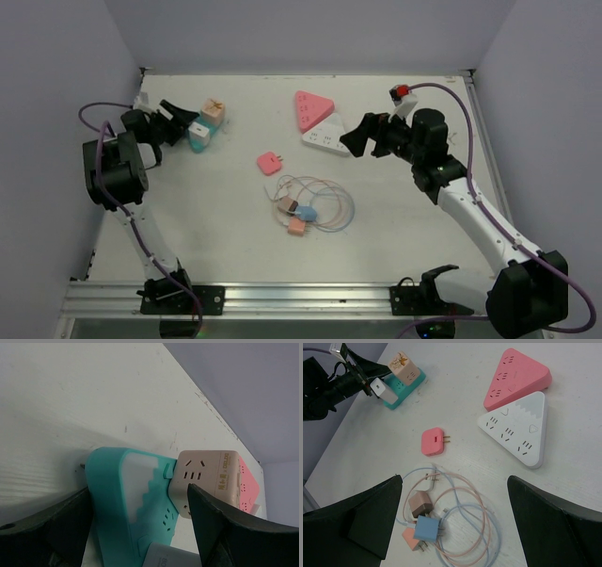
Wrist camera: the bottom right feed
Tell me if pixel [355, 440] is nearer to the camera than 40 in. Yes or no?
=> yes
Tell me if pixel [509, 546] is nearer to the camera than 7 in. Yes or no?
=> no
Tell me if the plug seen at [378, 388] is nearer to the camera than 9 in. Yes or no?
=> no
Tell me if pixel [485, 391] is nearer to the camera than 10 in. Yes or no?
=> no
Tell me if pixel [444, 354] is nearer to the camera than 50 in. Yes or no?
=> yes
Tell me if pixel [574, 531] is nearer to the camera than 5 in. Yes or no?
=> yes
